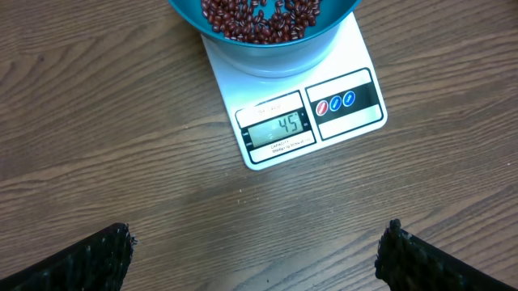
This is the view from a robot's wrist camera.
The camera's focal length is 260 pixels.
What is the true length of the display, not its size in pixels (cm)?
5.0

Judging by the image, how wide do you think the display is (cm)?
2.1

